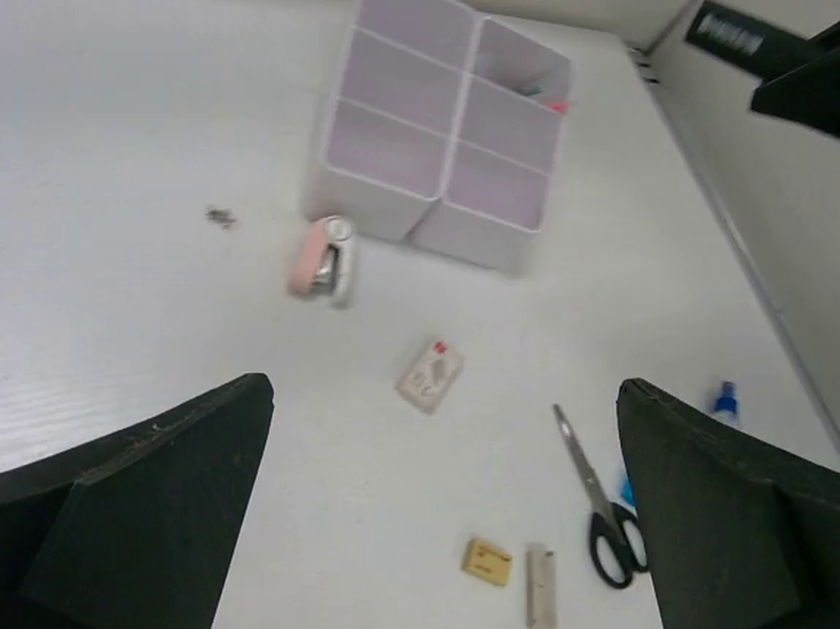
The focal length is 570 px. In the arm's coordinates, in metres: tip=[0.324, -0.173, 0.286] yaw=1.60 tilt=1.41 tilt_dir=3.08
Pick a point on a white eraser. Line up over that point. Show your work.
White eraser: pixel (428, 379)
Going straight down, the gripper lands at: (247, 531)
Gap right in the image ≈ 0.109 m
Gap up in the image ≈ 0.118 m
Image right, in the arm's axes = (cos(yaw), sin(yaw)) = (cos(1.60), sin(1.60)) = (-0.029, 1.000)
Image up, in the arm's axes = (-sin(yaw), cos(yaw)) = (-1.000, -0.029)
Move = gap right · image right + gap up · image up = 0.109 · (-0.029, 1.000) + 0.118 · (-1.000, -0.029) = (-0.121, 0.106) m
Goal = tip + move = (0.324, -0.173) + (-0.121, 0.106) = (0.203, -0.067) m
Distance to move = √((-0.121)² + 0.106²) = 0.161 m
Lined up already (within 0.02 m)? 0.161 ≥ 0.02, so no
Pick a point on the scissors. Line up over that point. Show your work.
Scissors: pixel (612, 525)
Going straight down, the gripper lands at: (247, 531)
Gap right in the image ≈ 0.288 m
Gap up in the image ≈ 0.027 m
Image right, in the arm's axes = (cos(yaw), sin(yaw)) = (cos(1.60), sin(1.60)) = (-0.029, 1.000)
Image up, in the arm's axes = (-sin(yaw), cos(yaw)) = (-1.000, -0.029)
Move = gap right · image right + gap up · image up = 0.288 · (-0.029, 1.000) + 0.027 · (-1.000, -0.029) = (-0.035, 0.287) m
Goal = tip + move = (0.324, -0.173) + (-0.035, 0.287) = (0.289, 0.114) m
Distance to move = √((-0.035)² + 0.287²) = 0.289 m
Lined up already (within 0.02 m)? 0.289 ≥ 0.02, so no
